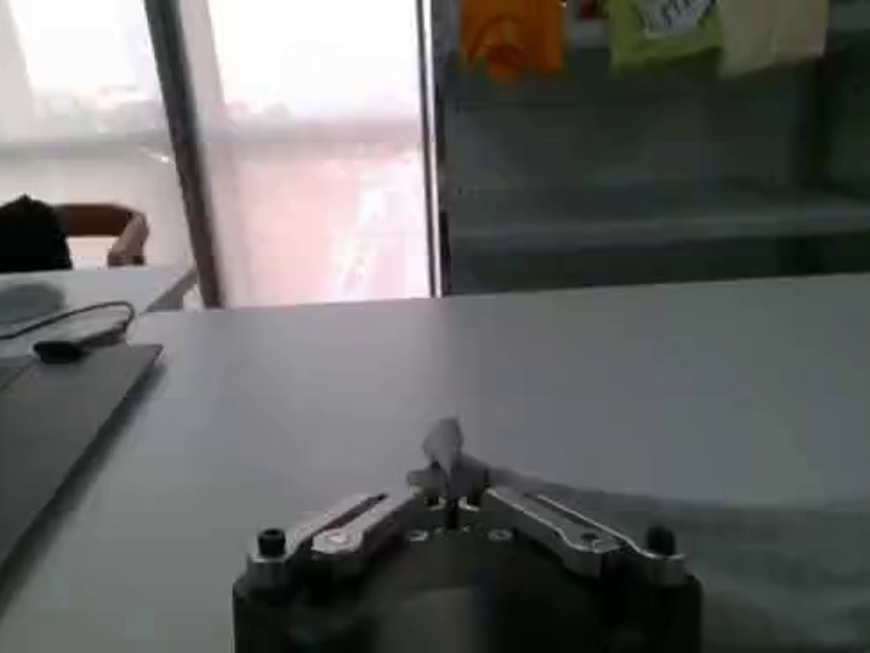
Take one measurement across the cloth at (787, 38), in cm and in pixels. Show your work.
True size ≈ 18.9 cm
Edge pixels: (721, 38), (826, 38)
Apparent size = 826 − 721 = 105 px
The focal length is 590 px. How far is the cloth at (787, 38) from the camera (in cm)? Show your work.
Depth = focal length × true size / apparent size = 590 × 18.9 / 105 = 106.2 cm
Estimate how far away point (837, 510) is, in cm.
29.0
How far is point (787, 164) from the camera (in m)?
1.447
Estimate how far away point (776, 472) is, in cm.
32.1
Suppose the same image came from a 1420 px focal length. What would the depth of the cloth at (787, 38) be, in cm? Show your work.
Depth = focal length × true size / apparent size = 1420 × 18.9 / 105 = 255.6 cm
